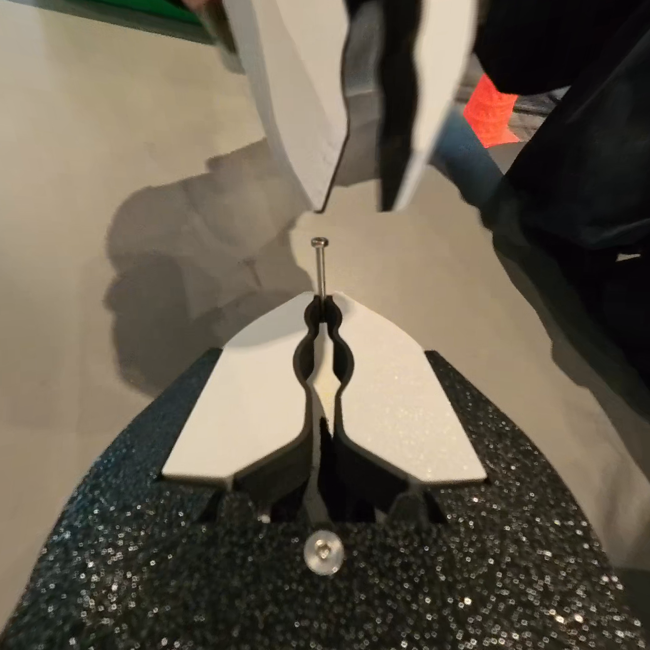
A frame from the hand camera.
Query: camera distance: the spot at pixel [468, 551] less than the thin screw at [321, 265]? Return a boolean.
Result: true
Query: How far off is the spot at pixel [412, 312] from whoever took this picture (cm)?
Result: That's 20.8 cm.
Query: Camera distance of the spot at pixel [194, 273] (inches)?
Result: The camera is 7.4 in from the spot at pixel [194, 273].
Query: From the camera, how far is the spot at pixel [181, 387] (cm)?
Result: I'd say 8.3 cm.
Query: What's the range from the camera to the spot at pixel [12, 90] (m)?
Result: The camera is 0.230 m from the spot at pixel [12, 90].
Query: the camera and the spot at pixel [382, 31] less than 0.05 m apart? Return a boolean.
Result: false
